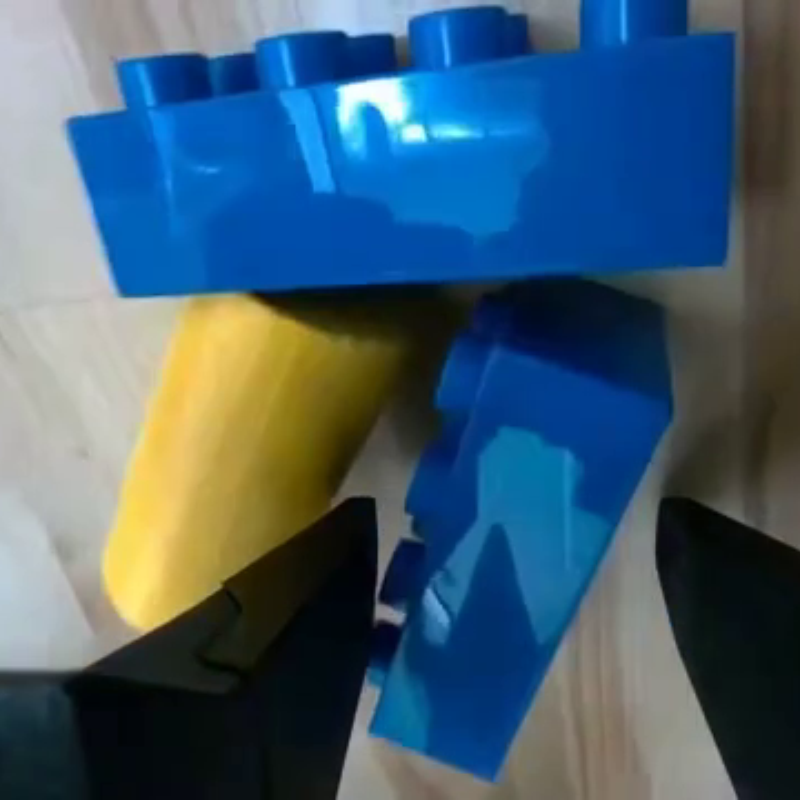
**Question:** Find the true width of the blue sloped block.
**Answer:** about 23mm

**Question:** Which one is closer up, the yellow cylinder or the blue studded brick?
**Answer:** the blue studded brick

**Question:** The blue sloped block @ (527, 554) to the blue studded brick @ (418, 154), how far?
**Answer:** about 45mm

